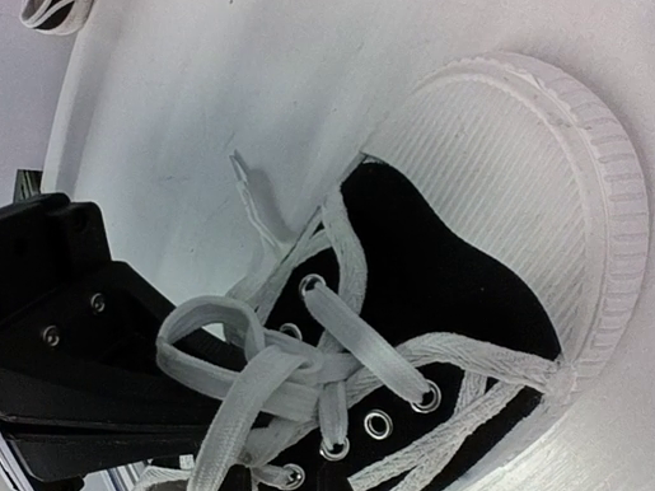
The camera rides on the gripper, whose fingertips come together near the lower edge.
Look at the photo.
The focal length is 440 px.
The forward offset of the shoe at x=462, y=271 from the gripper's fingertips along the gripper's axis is 2.6 centimeters.
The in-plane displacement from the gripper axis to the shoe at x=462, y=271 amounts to 4.0 centimeters to the right and 4.1 centimeters up.
